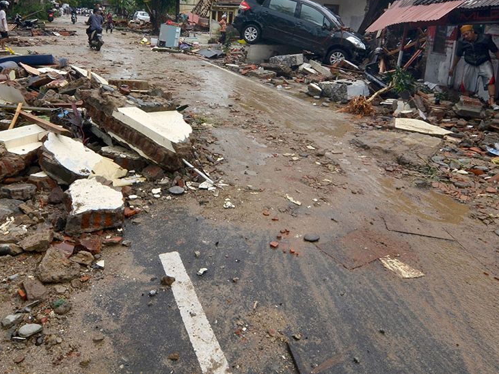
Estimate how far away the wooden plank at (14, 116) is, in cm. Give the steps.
Edges: (21, 103), (10, 129)
Actual size ~ 38.8 cm
Apparent size = sqrt((21 - 10)**2 + (129 - 103)**2) = 28 px
Focal length ~ 390 px
Depth = focal length * actual size / apparent size = 390 * 38.8 / 28 = 540.4 cm
